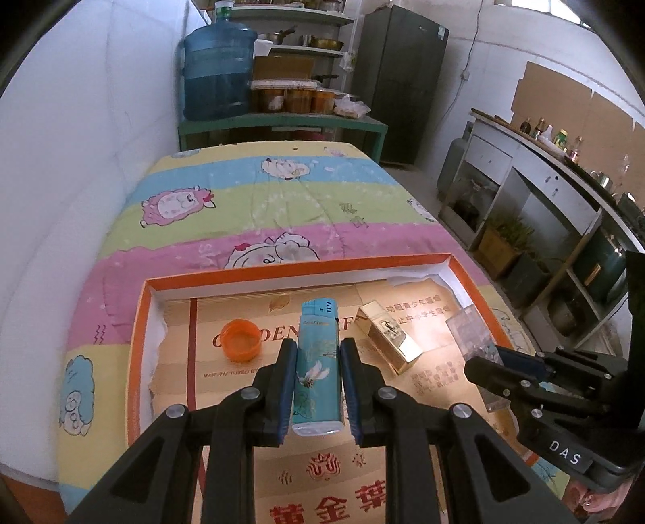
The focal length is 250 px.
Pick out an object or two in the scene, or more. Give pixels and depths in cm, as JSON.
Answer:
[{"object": "teal lighter", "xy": [317, 363], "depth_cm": 11.7}, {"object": "round orange plastic cap", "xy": [242, 339], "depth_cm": 17.2}, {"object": "shiny gold rectangular box", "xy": [389, 337], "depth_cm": 17.6}, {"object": "tray", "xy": [298, 266], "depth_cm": 20.2}, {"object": "soft quilt", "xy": [250, 194], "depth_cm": 33.1}]

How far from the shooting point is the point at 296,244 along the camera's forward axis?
26.2 cm

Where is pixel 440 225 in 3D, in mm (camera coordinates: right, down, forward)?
(188, -88, 349)

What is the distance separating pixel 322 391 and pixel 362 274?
137 millimetres

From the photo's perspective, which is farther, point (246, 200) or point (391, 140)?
point (391, 140)

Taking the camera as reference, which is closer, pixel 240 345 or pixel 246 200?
pixel 240 345

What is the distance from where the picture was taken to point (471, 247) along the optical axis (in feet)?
3.92

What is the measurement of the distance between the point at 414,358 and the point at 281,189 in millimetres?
293

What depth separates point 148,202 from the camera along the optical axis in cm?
30.0

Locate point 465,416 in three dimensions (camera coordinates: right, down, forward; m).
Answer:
(0.047, 0.043, 0.060)

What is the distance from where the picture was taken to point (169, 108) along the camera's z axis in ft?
1.68

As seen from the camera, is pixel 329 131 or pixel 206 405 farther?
pixel 329 131

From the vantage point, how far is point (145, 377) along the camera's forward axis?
13.3 centimetres

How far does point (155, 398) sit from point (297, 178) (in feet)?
1.19

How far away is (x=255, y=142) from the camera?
0.51 m

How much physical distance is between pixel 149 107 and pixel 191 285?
0.53 m

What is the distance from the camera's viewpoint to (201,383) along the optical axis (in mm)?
150

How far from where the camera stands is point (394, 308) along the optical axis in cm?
21.7
